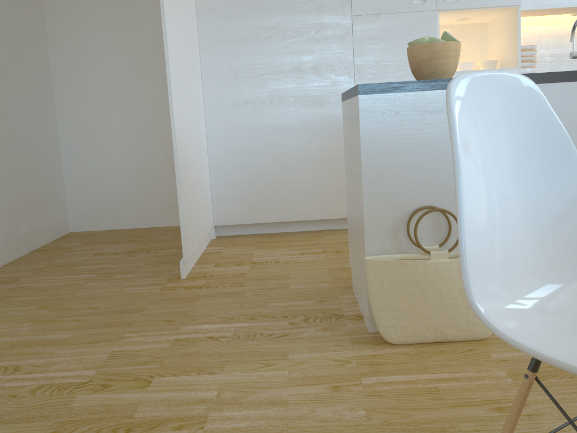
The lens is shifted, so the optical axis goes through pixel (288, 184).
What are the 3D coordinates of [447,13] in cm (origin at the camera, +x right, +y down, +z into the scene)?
(116, -125, 363)

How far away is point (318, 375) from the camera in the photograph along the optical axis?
164cm

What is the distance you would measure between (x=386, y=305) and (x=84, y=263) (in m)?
2.23

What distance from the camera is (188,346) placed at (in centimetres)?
191

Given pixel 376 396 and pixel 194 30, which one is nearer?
pixel 376 396

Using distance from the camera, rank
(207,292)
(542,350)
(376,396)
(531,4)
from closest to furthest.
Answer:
(542,350) < (376,396) < (207,292) < (531,4)

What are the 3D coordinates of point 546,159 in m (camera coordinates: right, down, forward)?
(0.52, -0.05, 1.00)

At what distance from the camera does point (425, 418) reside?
53.9 inches

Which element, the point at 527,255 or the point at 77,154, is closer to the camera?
the point at 527,255

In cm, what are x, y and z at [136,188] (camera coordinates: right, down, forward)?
(-131, 3, 430)

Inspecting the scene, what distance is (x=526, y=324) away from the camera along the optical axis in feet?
2.70

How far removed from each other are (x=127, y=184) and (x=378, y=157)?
2.99 meters

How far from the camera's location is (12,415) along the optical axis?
1507 mm

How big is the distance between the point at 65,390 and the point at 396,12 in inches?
121

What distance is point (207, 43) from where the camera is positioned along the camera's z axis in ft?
11.7

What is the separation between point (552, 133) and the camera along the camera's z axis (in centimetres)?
101

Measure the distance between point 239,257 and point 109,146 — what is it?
71.9 inches

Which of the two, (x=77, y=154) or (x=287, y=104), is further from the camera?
(x=77, y=154)

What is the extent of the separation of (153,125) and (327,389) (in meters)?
3.18

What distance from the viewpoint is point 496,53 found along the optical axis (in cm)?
396

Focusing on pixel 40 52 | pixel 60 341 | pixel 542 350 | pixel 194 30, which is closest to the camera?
pixel 542 350

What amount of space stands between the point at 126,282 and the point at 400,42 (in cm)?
243

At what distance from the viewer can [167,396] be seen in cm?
156
